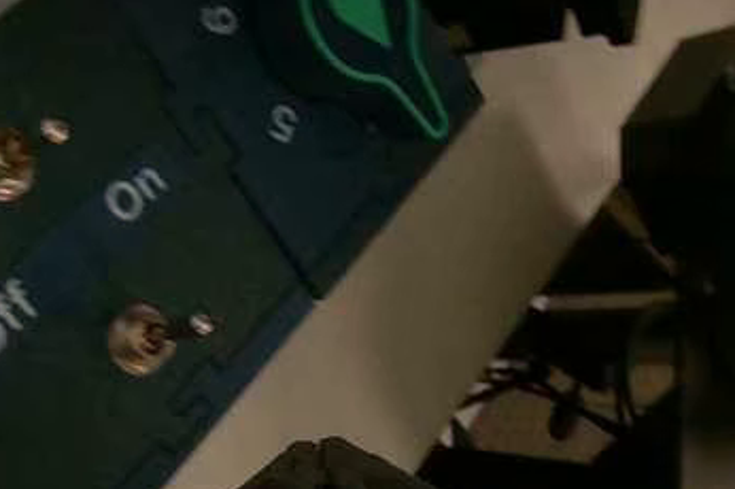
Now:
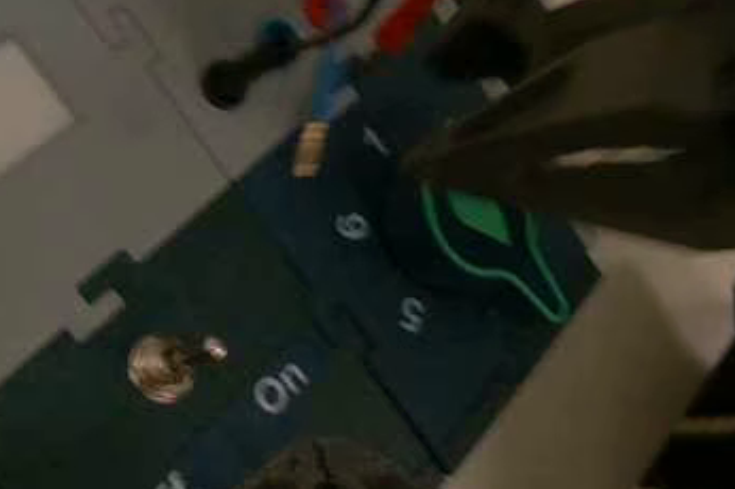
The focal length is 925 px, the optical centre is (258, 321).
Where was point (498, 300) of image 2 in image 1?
[376, 115]
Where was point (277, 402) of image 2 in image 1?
[131, 209]
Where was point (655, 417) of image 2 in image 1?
[530, 262]
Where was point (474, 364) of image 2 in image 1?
[350, 184]
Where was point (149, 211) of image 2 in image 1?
out of view
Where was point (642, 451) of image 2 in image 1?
[516, 302]
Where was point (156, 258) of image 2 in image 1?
out of view
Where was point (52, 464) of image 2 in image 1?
out of view
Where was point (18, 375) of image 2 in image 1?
out of view
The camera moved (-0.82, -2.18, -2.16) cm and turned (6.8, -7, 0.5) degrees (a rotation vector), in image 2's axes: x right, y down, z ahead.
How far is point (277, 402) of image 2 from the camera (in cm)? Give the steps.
Same point in image 1: (131, 209)
Lens distortion: small
Corrected for the turn = (131, 209) rotated by (-6.8, 7, -0.5) degrees = (245, 321)
Disparity in y = 321 - 402 = -81 px
Pixels from centre = 321 - 321 = 0 px
Depth = (focal length × move down - pixels from centre × move ahead) / disparity = (925 × (-2.18) - 0 × (-2.16)) / (-81) = (-2016.5 - 0) / (-81) = -2016.5 / (-81) = 24.9 cm
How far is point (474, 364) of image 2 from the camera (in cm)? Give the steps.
Same point in image 1: (350, 184)
Lens distortion: small
Corrected for the turn = (350, 184) rotated by (-6.8, 7, -0.5) degrees = (464, 292)
Disparity in y = 292 - 364 = -72 px
Pixels from centre = 292 - 321 = -29 px
Depth = (focal length × move down - pixels from centre × move ahead) / disparity = (925 × (-2.18) - (-29) × (-2.16)) / (-72) = (-2016.5 - 62.64) / (-72) = -2079.14 / (-72) = 28.9 cm
